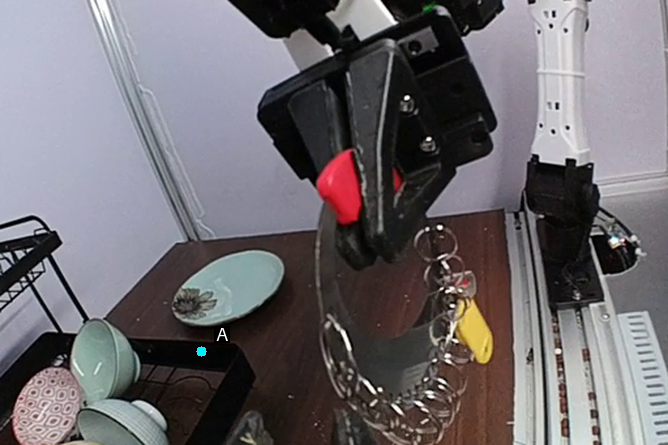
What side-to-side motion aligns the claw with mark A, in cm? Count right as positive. -12.4
